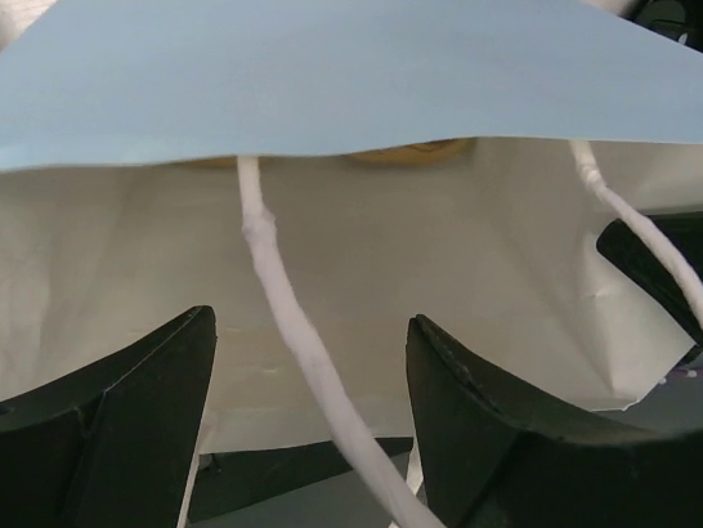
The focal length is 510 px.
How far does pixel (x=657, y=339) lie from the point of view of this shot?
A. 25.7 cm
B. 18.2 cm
B.
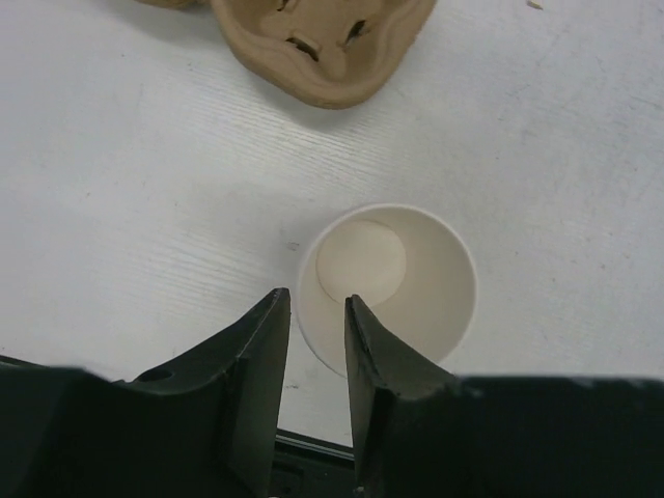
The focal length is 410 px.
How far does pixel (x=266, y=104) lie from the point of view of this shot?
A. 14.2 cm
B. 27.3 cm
B.
